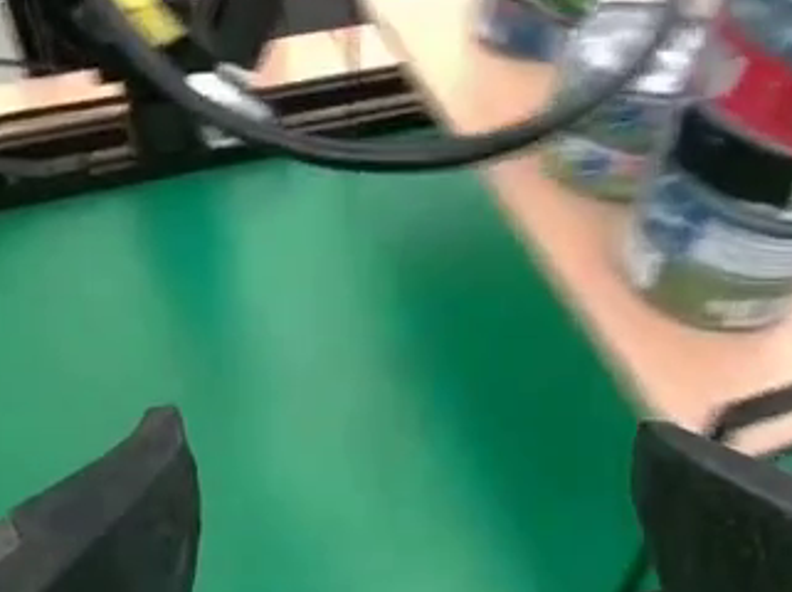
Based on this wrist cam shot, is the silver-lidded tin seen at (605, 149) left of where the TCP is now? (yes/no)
no
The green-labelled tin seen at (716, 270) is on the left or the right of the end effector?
right
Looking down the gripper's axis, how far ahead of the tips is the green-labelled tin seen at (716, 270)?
212 millimetres
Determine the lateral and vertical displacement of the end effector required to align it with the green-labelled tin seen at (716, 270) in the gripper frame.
right: 136 millimetres / down: 41 millimetres
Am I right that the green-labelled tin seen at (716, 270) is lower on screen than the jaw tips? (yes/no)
no
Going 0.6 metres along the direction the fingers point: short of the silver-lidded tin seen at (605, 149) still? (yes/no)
no
